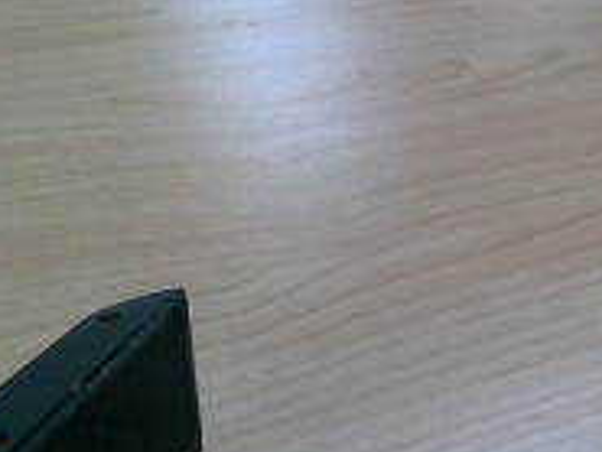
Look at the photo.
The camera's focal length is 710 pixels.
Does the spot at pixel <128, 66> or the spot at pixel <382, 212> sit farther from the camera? the spot at pixel <128, 66>
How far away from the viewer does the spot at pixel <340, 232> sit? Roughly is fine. 24 cm
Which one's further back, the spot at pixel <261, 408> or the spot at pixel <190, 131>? the spot at pixel <190, 131>
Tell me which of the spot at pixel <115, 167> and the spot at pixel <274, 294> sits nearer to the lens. the spot at pixel <274, 294>
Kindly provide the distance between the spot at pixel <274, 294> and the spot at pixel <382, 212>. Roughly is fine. 5 cm
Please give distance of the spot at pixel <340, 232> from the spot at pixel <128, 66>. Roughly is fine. 12 cm
